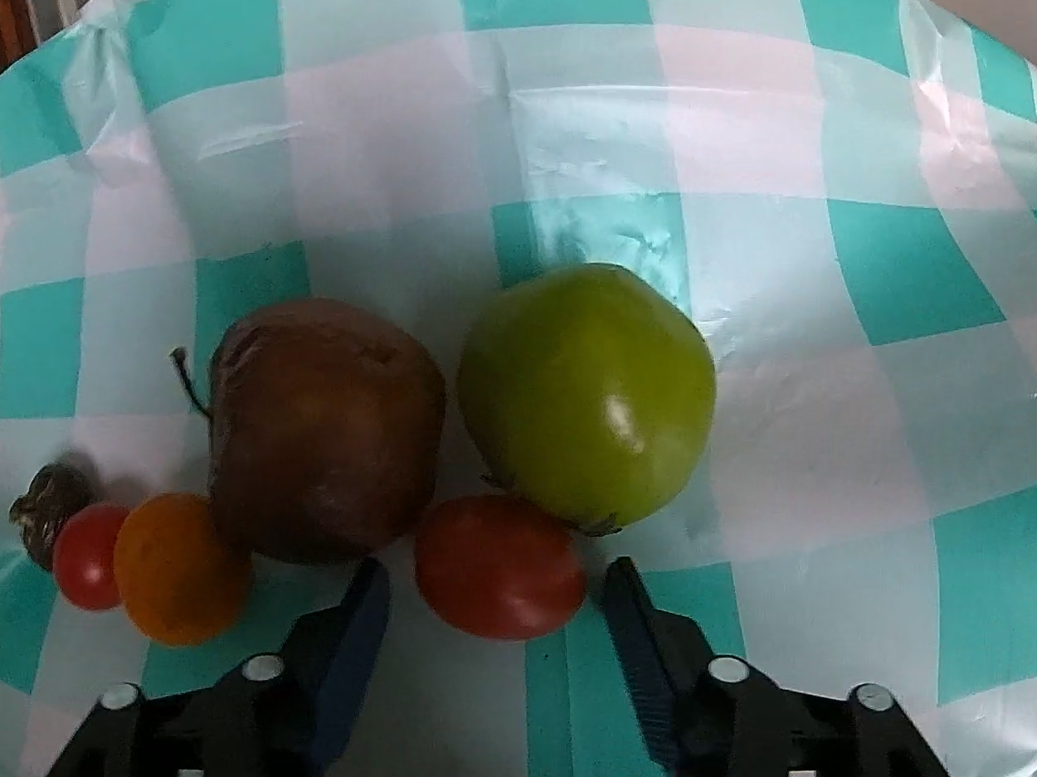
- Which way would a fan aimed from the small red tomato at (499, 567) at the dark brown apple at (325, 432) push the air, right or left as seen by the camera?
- Left.
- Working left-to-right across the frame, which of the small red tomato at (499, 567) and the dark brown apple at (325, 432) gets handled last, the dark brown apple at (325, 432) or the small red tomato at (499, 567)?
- The small red tomato.
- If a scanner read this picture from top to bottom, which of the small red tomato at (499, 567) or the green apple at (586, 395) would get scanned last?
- The small red tomato.
